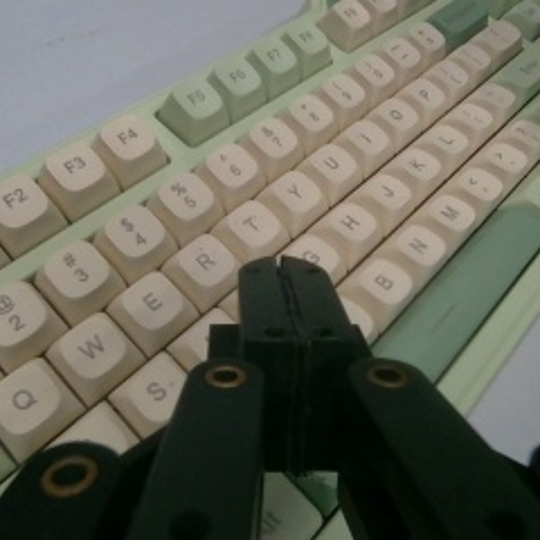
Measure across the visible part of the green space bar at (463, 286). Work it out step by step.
Physical size ≈ 1.7 cm
Edges: (444, 270), (490, 310)
Size in pixels = √((490 − 444)² + (310 − 270)²) = 61 px
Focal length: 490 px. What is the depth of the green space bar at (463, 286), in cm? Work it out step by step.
Distance = focal length × physical size / size in pixels = 490 × 1.7 / 61 = 13.7 cm
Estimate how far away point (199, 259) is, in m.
0.14
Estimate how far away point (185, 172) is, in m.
0.15
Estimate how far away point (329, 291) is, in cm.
9.0
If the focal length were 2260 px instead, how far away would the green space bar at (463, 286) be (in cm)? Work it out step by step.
Distance = focal length × physical size / size in pixels = 2260 × 1.7 / 61 = 63.0 cm
